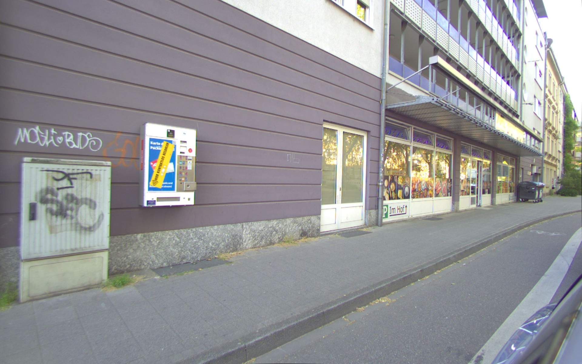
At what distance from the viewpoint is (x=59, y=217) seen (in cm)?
314

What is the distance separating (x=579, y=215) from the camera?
1382 cm

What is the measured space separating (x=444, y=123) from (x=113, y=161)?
34.8 ft

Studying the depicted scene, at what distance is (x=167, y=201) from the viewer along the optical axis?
3960mm

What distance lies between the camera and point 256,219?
5326 millimetres

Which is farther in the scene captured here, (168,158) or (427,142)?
(427,142)

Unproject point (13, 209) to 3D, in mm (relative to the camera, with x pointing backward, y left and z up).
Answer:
(-3099, 2820, -303)

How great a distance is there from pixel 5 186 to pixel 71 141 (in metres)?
0.74

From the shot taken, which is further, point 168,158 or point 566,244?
point 566,244

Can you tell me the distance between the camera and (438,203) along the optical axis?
11396mm

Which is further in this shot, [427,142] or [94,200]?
[427,142]

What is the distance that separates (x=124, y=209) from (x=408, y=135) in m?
8.65

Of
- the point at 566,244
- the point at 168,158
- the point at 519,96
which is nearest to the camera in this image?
the point at 168,158

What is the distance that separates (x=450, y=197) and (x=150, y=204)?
11961 mm

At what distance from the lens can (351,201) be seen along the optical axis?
7536 mm

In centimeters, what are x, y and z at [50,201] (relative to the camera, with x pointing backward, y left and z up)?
(-307, 241, -22)

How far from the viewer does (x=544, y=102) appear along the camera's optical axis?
28727 mm

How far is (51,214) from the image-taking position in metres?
3.08

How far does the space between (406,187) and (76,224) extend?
8.79m

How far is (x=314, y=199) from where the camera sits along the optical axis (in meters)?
6.38

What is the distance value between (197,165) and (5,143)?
213 centimetres

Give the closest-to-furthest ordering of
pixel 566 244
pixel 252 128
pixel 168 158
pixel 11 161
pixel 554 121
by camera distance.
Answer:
pixel 11 161, pixel 168 158, pixel 252 128, pixel 566 244, pixel 554 121

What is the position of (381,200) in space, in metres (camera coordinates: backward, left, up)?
(-8.10, -2.54, -0.58)
